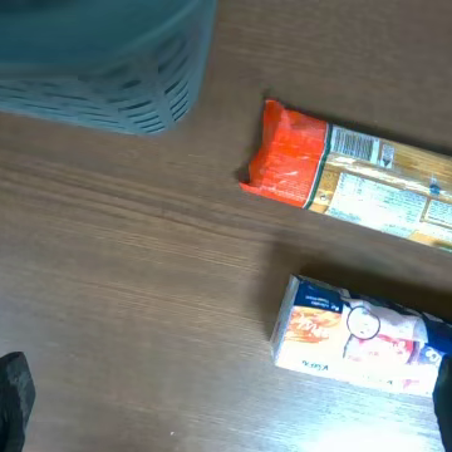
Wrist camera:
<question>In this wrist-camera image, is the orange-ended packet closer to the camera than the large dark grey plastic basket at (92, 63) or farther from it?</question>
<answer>farther</answer>
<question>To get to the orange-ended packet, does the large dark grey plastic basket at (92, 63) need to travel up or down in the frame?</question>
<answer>down</answer>
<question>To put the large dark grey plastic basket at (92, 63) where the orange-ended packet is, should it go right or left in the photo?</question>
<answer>right</answer>
